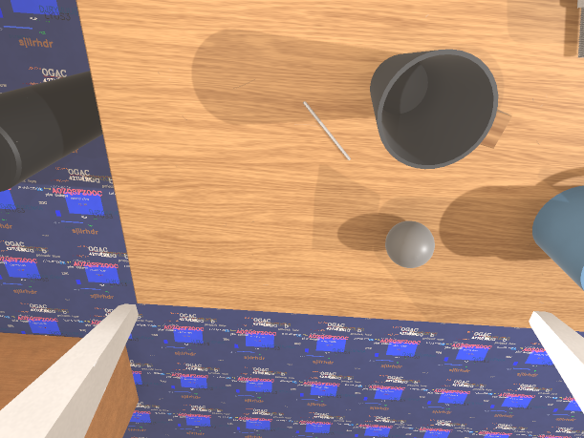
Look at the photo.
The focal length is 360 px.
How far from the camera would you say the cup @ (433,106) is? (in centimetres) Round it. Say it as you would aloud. thirty-two centimetres
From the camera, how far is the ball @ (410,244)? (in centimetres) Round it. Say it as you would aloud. thirty-seven centimetres
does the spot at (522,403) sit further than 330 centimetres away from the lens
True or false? false
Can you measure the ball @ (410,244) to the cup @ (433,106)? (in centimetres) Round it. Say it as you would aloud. fourteen centimetres
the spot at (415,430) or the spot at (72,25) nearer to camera the spot at (72,25)
